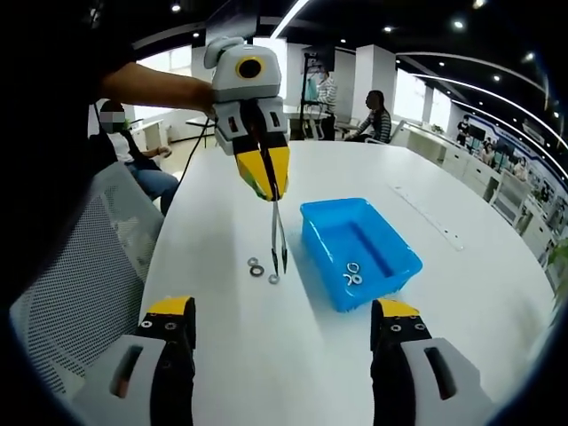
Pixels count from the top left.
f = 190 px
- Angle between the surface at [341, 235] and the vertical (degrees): 88
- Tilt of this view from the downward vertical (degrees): 54
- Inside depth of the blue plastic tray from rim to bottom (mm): 50
